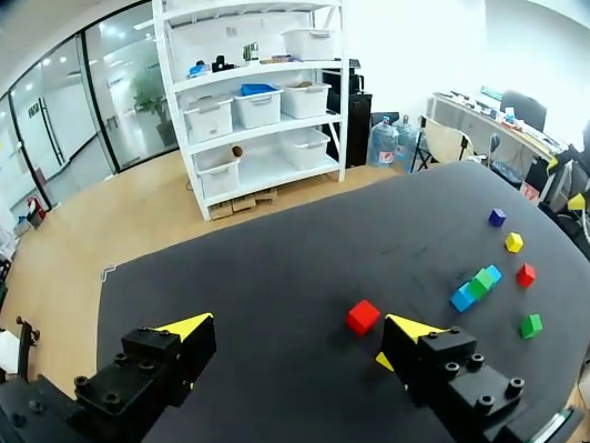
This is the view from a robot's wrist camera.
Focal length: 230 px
nearest to cam (the surface at [99, 230]|the surface at [396, 272]): The surface at [396, 272]
the surface at [136, 326] depth (from camera): 0.27 m
the surface at [296, 258] observed depth: 0.38 m
